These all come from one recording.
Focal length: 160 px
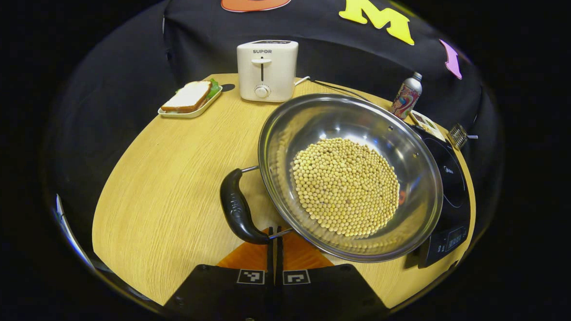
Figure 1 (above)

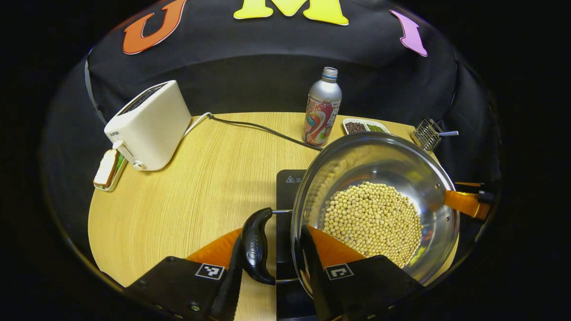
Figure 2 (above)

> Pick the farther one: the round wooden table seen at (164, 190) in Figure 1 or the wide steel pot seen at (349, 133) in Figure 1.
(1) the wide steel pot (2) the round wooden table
1
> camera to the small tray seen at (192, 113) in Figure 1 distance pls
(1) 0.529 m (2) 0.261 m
2
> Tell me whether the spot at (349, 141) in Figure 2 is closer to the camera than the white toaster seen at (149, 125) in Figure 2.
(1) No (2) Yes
2
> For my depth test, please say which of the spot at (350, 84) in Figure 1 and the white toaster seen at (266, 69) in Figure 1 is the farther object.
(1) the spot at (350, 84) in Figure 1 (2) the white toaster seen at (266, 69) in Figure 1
1
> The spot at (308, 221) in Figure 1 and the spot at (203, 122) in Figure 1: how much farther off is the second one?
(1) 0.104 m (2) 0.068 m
1
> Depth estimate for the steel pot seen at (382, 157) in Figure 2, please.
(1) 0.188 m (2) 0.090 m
1
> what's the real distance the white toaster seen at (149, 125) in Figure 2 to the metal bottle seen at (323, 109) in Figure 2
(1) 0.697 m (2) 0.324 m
2
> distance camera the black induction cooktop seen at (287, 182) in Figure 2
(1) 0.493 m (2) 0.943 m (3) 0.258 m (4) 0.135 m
3
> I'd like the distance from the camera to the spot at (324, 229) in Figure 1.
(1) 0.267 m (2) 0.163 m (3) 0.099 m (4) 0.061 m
2
